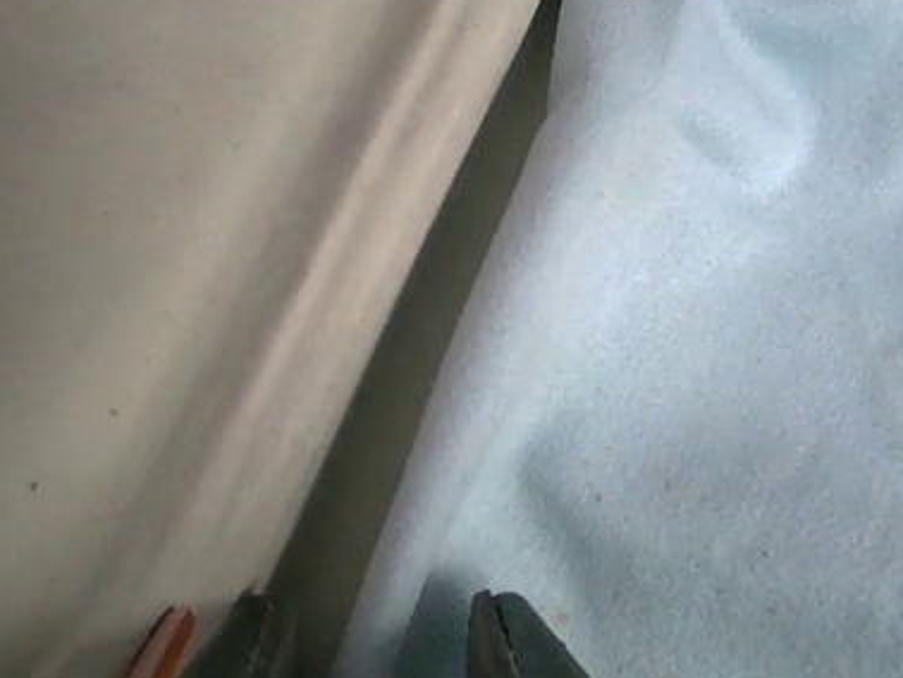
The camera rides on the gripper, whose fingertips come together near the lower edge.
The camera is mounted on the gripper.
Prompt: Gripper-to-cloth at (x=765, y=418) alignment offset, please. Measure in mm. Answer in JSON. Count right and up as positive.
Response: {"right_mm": 39, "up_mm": 21}

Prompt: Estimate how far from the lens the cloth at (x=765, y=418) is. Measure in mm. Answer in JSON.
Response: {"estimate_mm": 96}

